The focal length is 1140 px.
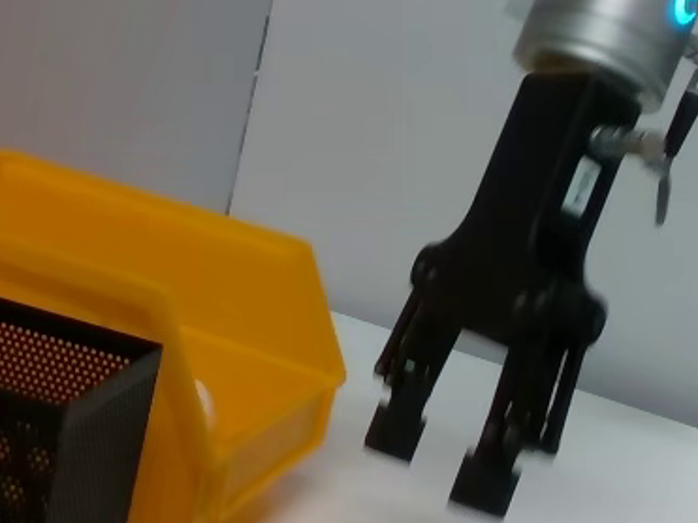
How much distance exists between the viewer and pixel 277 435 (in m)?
0.517

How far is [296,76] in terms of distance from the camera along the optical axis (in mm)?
905

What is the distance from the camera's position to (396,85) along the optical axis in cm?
88.4

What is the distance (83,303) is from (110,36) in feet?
0.951

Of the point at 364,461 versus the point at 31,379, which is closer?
the point at 31,379

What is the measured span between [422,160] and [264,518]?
1.330 feet

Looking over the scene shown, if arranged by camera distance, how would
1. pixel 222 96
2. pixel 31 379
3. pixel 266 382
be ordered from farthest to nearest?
pixel 222 96
pixel 266 382
pixel 31 379

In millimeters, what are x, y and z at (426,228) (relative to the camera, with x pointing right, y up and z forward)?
(61, 26, 899)

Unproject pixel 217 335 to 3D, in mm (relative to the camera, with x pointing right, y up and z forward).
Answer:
(-66, -38, 588)

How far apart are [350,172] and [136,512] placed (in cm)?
47.3

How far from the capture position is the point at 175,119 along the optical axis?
2.671 feet

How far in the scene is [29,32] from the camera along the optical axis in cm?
63.3

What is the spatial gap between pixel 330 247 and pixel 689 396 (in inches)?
11.90

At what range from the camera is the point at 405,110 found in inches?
34.87

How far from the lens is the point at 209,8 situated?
812 millimetres

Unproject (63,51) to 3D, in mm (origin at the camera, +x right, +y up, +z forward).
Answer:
(-163, 121, 667)

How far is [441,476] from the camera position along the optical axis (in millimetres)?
637

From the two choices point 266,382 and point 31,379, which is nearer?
point 31,379

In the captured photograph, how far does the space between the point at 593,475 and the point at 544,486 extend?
4.6cm

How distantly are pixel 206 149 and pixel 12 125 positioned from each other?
24.1 cm

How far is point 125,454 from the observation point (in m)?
0.408

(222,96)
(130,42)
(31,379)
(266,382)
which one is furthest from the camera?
(222,96)

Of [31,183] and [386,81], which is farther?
[386,81]
